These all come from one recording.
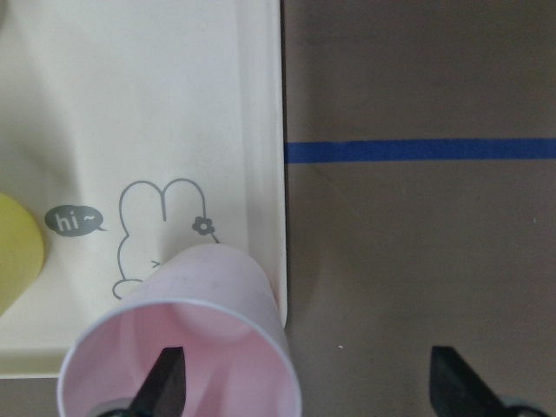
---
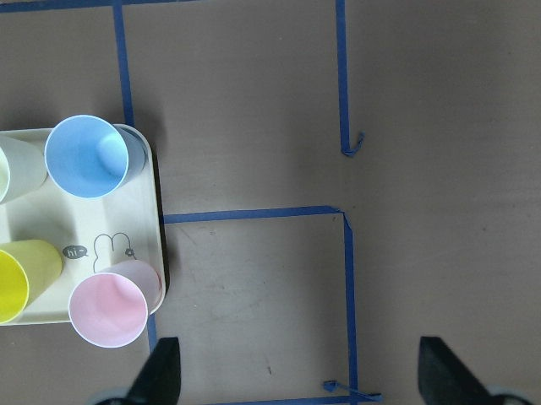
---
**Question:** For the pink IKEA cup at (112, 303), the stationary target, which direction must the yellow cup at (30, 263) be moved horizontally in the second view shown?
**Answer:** right

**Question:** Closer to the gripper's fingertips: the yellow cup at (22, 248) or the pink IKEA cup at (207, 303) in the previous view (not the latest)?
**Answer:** the pink IKEA cup

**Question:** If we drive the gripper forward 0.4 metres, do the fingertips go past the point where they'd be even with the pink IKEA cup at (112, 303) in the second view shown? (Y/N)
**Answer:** Y

